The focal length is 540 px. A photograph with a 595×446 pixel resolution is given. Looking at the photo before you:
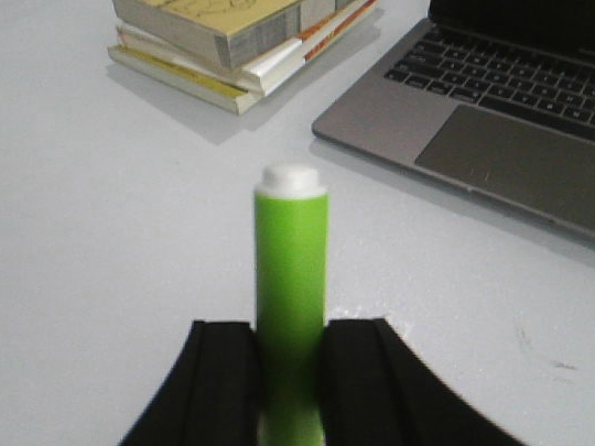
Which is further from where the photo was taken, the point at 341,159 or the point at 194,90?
the point at 194,90

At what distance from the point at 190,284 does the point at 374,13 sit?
0.369m

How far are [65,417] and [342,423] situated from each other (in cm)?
22.6

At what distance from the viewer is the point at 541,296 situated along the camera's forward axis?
0.313 m

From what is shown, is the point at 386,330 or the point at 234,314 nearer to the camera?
the point at 386,330

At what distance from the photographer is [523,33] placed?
0.486 m

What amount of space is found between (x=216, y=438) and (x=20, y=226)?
32.3 centimetres

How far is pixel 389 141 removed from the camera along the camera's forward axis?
39.5 centimetres

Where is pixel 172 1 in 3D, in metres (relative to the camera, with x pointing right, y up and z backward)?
(-0.100, 0.177, -0.430)

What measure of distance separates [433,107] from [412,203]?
100mm

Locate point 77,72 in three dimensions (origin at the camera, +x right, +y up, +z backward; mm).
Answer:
(-197, 135, -481)

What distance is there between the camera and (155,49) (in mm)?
455

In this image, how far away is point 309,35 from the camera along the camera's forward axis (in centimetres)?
45.1

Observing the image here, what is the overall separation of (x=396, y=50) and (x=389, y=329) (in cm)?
41.7

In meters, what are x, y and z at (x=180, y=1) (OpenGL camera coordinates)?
(-0.093, 0.176, -0.429)

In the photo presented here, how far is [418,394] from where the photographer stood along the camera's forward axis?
8.7 centimetres

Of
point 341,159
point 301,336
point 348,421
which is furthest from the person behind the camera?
point 341,159

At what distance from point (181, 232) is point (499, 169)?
21.8 cm

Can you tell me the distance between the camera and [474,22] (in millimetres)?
503

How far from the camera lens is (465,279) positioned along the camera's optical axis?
32.1cm

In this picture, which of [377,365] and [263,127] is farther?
[263,127]

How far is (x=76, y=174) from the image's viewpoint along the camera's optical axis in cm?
38.8

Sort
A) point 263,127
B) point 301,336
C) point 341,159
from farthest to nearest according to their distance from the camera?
point 263,127 → point 341,159 → point 301,336
